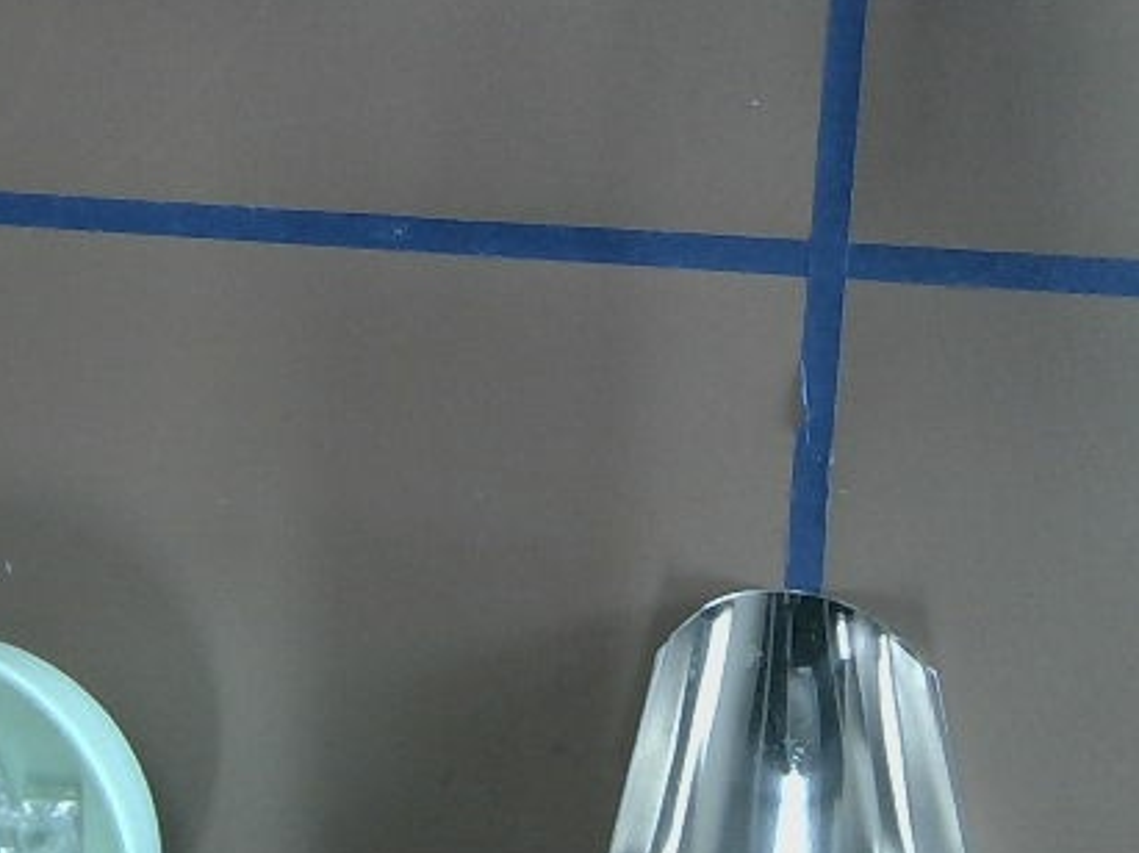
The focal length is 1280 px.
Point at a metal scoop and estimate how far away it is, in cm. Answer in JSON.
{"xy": [788, 843], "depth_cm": 31.7}
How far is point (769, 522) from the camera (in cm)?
34.6
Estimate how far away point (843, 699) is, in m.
0.325
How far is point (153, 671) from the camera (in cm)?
36.9
